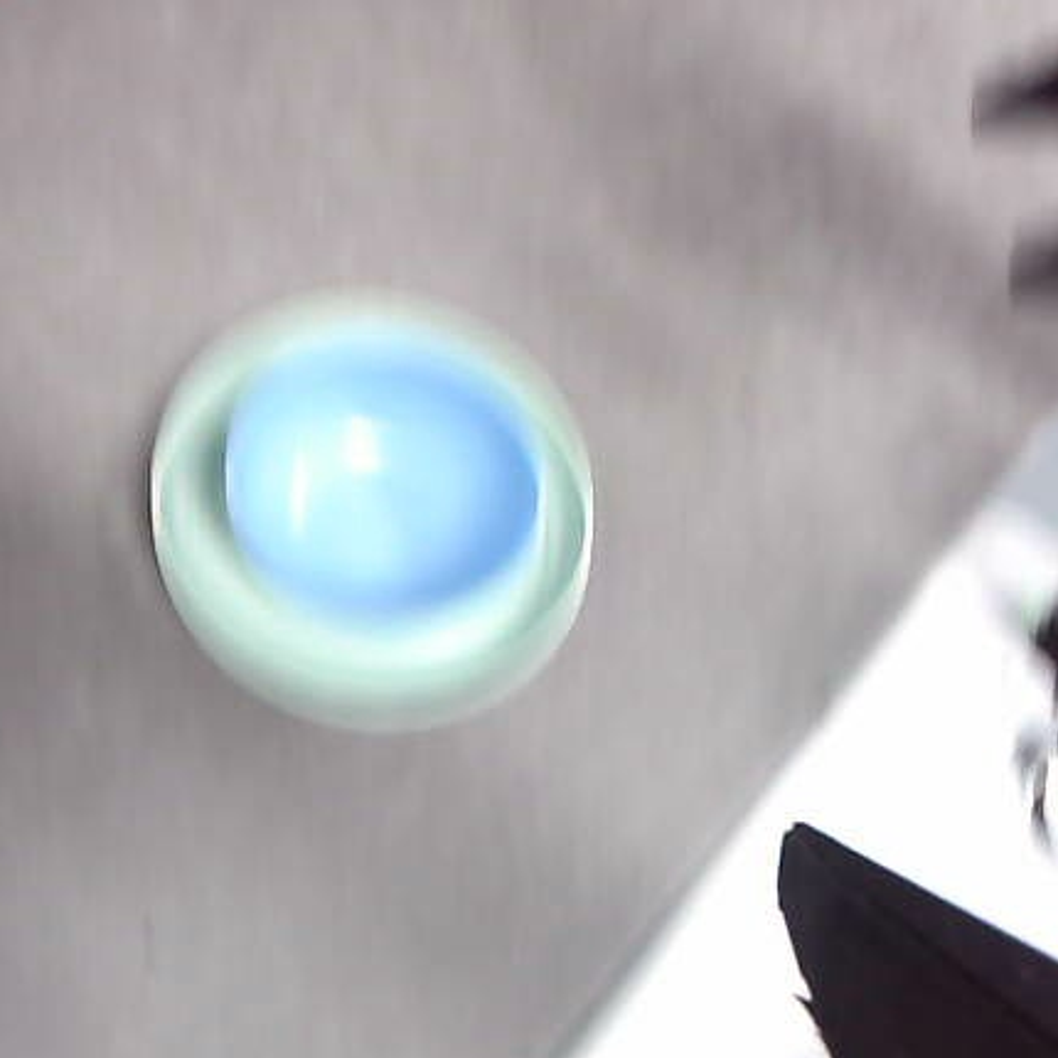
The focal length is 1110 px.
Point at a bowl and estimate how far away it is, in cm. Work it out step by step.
Pixel: (377, 478)
Opposite edges: (151, 513), (591, 513)
Apparent size = 591 − 151 = 440 px
Physical size ≈ 20.4 cm
Distance = focal length × physical size / apparent size = 1110 × 20.4 / 440 = 51.5 cm
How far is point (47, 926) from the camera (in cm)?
44.3
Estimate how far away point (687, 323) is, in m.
0.586
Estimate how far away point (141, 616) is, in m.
0.491
